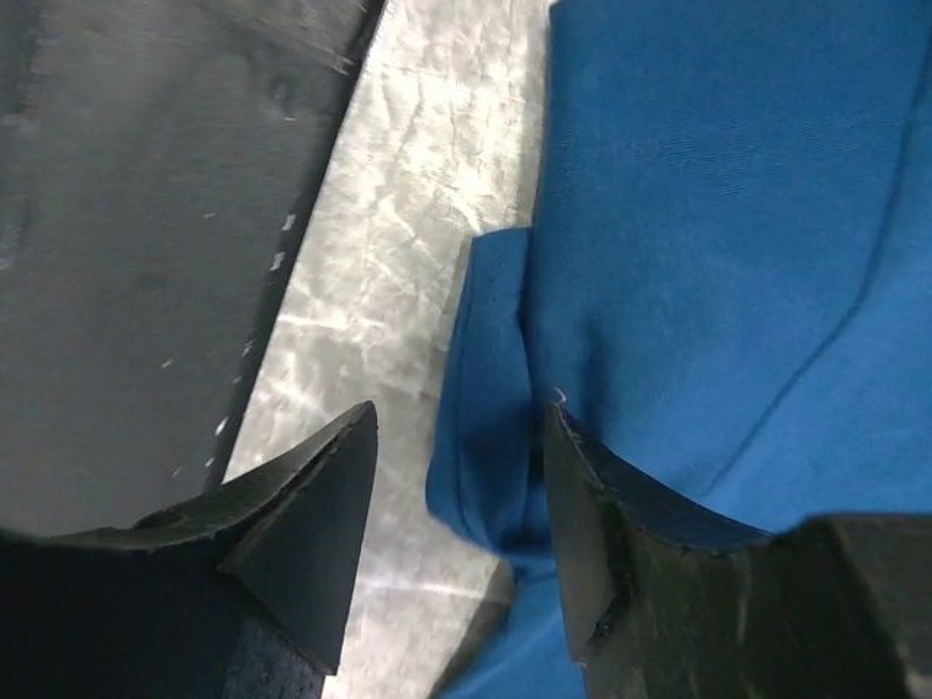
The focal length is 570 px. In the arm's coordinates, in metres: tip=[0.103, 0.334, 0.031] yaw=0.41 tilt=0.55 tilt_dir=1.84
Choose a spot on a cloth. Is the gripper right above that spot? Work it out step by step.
Cloth: at (717, 287)
Spot straight below the gripper: (455, 406)
Error right in the picture ~ 0.064 m
Error up in the picture ~ 0.033 m
Picture right, in the arm's axes = (cos(yaw), sin(yaw)) = (cos(0.41), sin(0.41)) = (0.917, 0.399)
Picture up, in the arm's axes = (-sin(yaw), cos(yaw)) = (-0.399, 0.917)
Move = error right * picture right + error up * picture up = 0.064 * (0.917, 0.399) + 0.033 * (-0.399, 0.917) = (0.046, 0.056) m
Goal = tip + move = (0.103, 0.334) + (0.046, 0.056) = (0.149, 0.390) m
Distance to move = sqrt(0.046**2 + 0.056**2) = 0.072 m
Lined up (within 0.02 m)? 0.072 >= 0.02, so no
